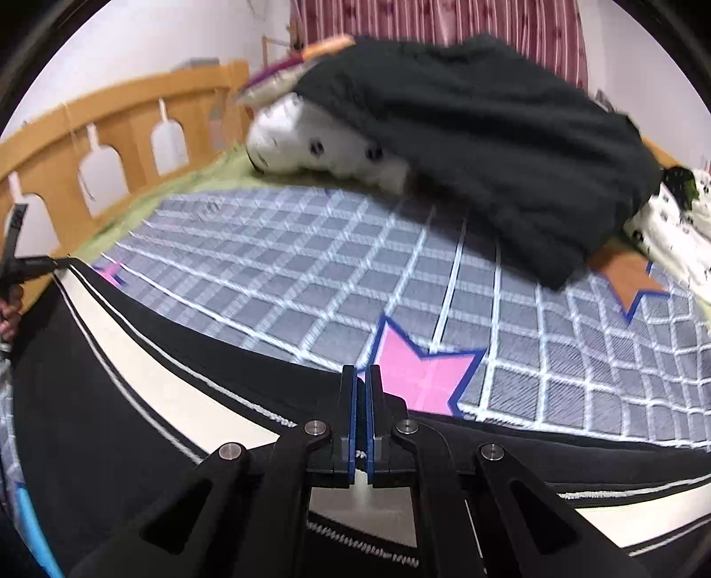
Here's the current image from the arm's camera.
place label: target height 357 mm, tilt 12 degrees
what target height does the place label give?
the label gives a target height of 357 mm.
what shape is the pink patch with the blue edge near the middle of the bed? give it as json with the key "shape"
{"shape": "star"}
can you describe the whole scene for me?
it's a close view of a bed with a grey checked cover decorated with stars, and a wooden rail along the left. a black cloth with pale stripes lies across the front, where the gripper's jaws are, and a hand and part of another dark tool show at the left edge. a dark bundle of fabric sits on top of pillows at the back, with a reddish patterned curtain behind it.
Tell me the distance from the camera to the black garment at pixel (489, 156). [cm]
about 23 centimeters
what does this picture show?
a gripper's dark jaws reach toward a black fabric item with pale stripes spread out on a bed.
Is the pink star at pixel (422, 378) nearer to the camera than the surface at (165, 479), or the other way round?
the surface at (165, 479)
